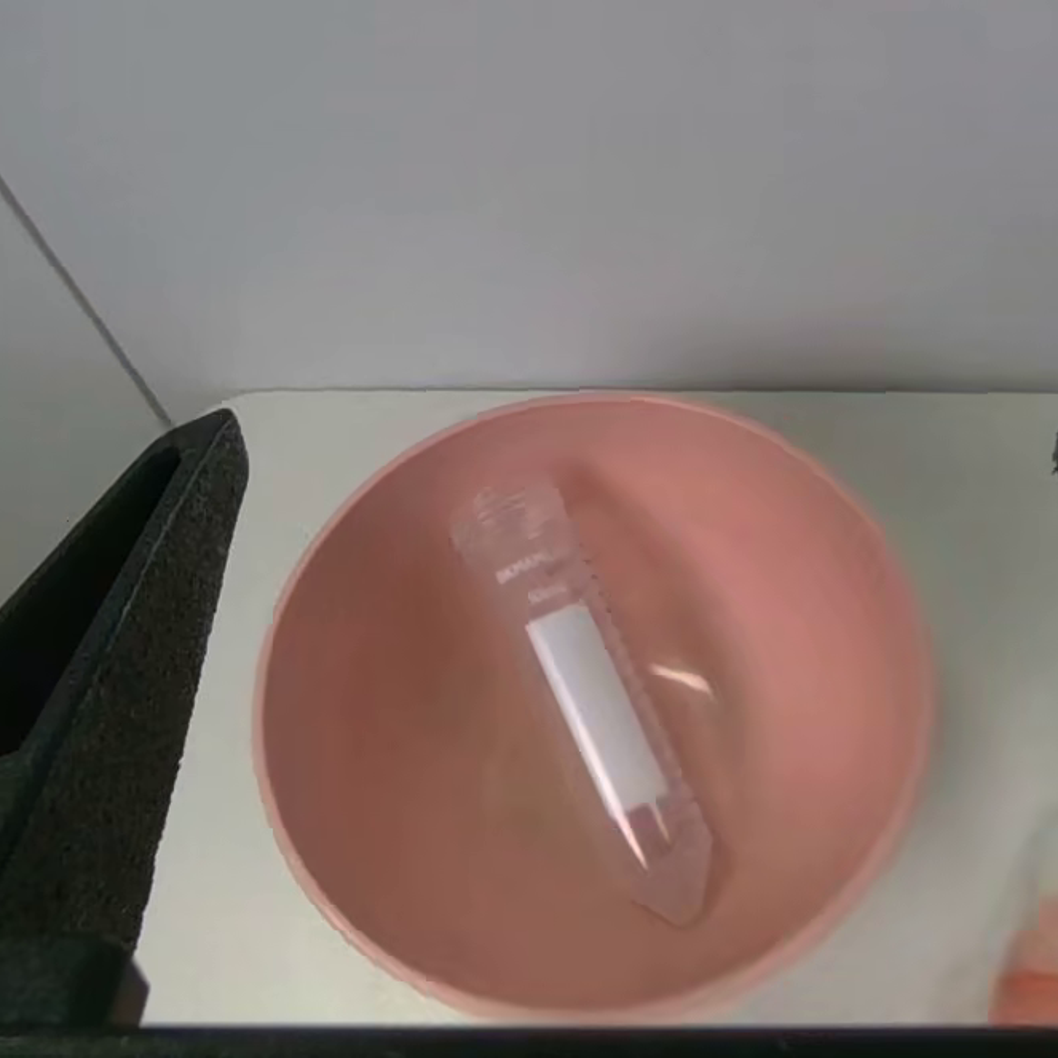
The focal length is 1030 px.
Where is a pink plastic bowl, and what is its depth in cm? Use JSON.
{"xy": [426, 816], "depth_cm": 26.7}
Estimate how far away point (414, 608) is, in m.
0.283
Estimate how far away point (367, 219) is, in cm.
31.1
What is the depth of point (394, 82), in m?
0.271
